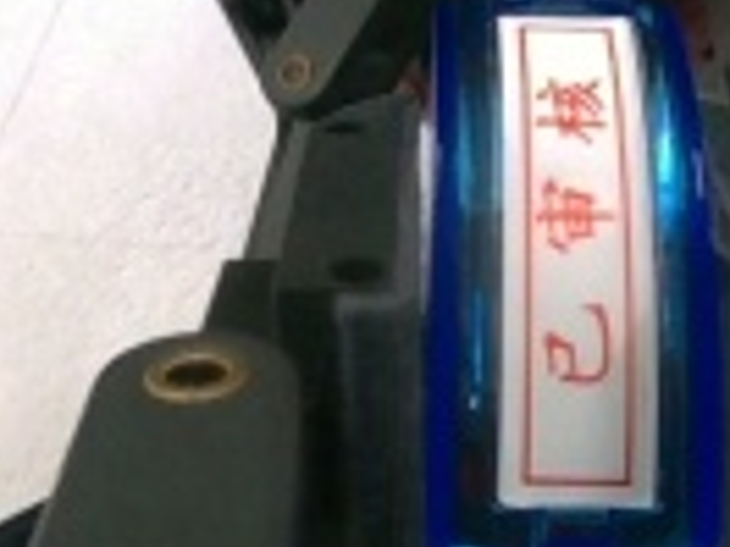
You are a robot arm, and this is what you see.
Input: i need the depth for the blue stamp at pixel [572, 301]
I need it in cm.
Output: About 9.7 cm
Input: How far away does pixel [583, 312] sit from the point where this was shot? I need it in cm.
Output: About 9.7 cm
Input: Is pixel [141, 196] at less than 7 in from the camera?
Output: No
